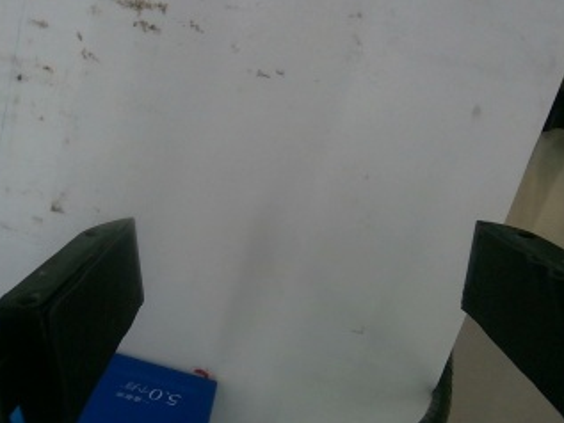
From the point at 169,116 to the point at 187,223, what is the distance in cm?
6.2

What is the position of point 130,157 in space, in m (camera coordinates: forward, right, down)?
(0.218, -0.087, -0.031)

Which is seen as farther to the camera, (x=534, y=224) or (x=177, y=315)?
(x=534, y=224)

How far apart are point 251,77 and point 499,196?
159 mm

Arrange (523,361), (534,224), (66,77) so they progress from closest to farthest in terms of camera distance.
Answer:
(523,361)
(66,77)
(534,224)

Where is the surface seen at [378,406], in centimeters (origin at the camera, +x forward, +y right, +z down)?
(25.0, 6.1, 12.5)

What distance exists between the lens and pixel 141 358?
238 millimetres

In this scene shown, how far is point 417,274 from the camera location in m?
0.236

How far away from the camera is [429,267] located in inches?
9.30

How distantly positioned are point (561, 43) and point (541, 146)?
0.205 meters

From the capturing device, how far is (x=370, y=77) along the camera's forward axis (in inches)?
8.53

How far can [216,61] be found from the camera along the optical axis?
21.1 centimetres

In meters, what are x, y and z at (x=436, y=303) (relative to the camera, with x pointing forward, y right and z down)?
(0.240, 0.094, 0.056)

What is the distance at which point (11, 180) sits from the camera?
0.714 ft

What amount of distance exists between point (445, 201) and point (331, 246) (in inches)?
2.80

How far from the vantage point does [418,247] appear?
23.4 centimetres

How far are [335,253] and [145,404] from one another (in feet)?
0.449

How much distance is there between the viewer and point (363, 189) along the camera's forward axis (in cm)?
22.7

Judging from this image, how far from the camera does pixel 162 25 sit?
20.7 cm

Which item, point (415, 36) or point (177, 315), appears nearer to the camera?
point (415, 36)

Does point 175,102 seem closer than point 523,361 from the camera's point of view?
No

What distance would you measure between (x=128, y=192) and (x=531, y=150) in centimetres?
23.4

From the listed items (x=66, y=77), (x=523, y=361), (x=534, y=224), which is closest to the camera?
(x=523, y=361)
